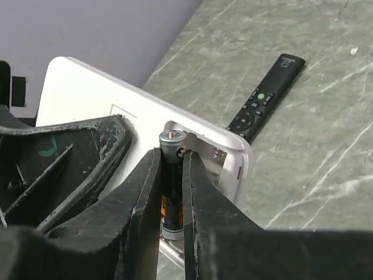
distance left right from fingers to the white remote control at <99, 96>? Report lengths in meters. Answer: Left by 0.037 meters
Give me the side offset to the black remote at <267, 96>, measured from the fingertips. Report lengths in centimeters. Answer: Right by 10.6 centimeters
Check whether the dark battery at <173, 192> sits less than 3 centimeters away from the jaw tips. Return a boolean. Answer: True
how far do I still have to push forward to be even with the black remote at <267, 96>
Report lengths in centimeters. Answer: ~25.9 centimeters
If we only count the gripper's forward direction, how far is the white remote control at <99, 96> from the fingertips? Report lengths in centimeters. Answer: ~4.5 centimeters
